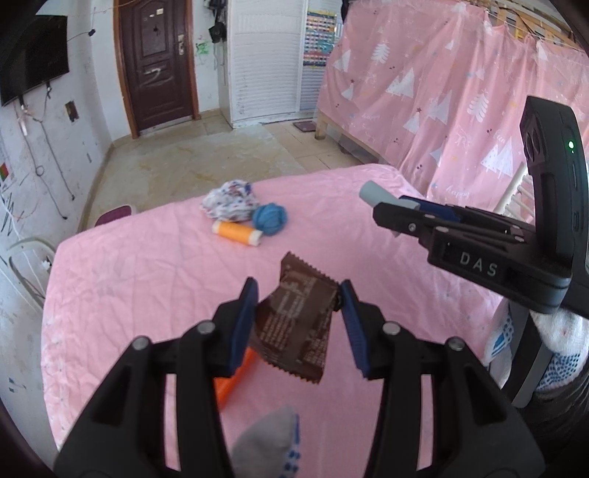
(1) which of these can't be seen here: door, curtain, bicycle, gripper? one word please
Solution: bicycle
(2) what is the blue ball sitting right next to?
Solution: a crumpled patterned bundle
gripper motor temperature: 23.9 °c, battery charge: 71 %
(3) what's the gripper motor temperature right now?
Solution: 23.9 °c
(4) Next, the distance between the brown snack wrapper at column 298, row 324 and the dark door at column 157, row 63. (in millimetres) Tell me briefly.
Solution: Roughly 2876 mm in a straight line.
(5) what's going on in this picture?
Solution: a black gripper holds a brown packet over a pink-covered surface with a few small items on it, while another gripper on the right holds a pale cylinder.
